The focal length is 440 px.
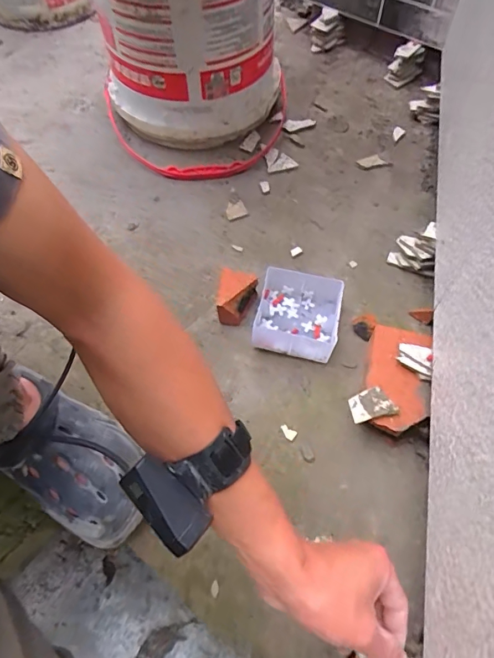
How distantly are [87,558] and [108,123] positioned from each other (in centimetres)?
91.0

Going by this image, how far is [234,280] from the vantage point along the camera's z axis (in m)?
0.603

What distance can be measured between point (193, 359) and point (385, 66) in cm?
90.3

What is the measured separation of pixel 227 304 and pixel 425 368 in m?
0.261

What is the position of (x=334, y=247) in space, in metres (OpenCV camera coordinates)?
(0.138, -0.128, 0.696)

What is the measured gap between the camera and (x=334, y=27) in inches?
37.84

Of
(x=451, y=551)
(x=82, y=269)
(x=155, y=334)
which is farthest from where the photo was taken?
(x=451, y=551)

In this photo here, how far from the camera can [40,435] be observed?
1.531ft

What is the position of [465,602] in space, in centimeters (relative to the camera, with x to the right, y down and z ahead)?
(15.7, 19.7, 31.8)

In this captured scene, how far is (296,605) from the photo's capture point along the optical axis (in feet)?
1.091

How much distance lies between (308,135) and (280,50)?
0.336 metres

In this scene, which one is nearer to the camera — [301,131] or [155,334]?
[155,334]

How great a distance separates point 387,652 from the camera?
344 millimetres

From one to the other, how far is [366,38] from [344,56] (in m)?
0.056

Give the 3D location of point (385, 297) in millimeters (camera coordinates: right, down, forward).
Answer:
(200, -46, 638)

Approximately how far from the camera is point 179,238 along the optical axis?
2.335ft

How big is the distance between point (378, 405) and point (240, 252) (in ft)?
1.064

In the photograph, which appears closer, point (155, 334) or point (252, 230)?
point (155, 334)

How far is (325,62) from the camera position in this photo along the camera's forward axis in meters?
0.964

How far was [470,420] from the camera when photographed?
370mm

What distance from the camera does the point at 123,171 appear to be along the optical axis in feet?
2.584

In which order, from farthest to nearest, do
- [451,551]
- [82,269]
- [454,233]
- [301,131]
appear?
[301,131] > [454,233] > [451,551] > [82,269]

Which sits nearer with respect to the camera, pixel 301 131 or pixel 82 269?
pixel 82 269
